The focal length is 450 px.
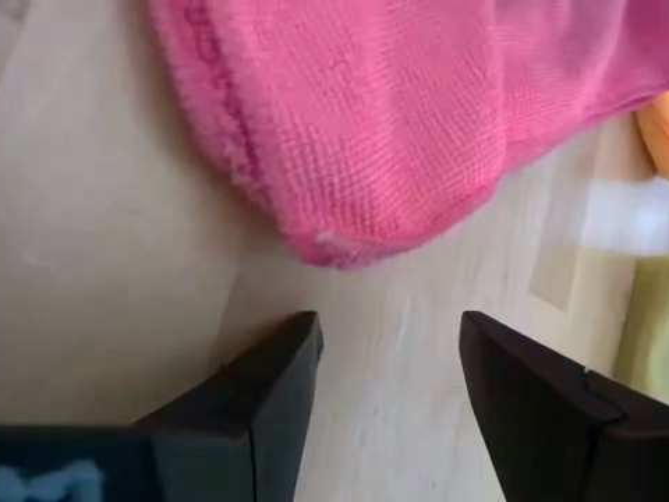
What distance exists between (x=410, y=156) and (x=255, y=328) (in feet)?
0.159

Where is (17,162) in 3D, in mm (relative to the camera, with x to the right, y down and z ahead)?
(-45, -12, 64)

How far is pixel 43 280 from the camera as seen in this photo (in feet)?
0.223

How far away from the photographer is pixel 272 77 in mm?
75

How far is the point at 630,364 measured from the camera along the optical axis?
10.38 inches

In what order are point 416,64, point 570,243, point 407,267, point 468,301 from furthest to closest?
1. point 570,243
2. point 468,301
3. point 407,267
4. point 416,64

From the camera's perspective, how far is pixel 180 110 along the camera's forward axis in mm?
78

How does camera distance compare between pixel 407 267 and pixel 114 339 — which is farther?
pixel 407 267

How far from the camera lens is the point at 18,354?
67 mm

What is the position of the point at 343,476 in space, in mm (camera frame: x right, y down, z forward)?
(2, 59, 118)

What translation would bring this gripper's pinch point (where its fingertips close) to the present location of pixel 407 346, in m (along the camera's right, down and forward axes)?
(0.009, 0.009, 0.021)

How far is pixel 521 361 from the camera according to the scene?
0.076 meters

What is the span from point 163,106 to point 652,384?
0.299m

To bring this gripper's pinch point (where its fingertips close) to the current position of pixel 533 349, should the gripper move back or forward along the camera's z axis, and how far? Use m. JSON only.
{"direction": "back", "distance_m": 0.027}

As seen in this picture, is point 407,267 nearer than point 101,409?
No

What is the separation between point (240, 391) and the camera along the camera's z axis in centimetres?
6.7

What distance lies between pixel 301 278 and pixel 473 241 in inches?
2.76

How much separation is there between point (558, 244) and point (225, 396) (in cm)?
17.0

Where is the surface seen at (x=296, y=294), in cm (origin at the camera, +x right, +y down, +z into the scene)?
(-0.8, 1.0, 10.0)

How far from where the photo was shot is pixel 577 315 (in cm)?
21.7

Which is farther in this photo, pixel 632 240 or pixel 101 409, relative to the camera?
pixel 632 240

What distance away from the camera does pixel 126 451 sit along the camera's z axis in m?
0.035

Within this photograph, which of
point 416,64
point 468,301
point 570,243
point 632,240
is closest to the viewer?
point 416,64

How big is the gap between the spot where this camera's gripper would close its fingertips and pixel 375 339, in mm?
12

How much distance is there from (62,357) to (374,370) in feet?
0.246

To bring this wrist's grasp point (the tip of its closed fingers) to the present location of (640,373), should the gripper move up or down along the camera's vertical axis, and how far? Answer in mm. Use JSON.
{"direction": "down", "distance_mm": 53}
